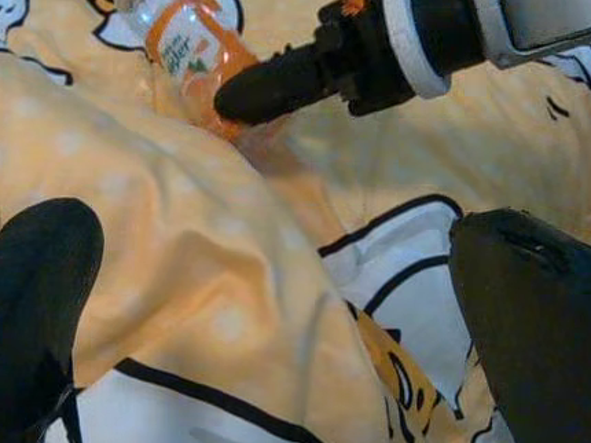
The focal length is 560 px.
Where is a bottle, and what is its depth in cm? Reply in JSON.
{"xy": [162, 2], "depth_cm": 33.4}
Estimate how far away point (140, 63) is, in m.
0.404
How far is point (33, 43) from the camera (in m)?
0.412
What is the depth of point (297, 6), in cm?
45.3
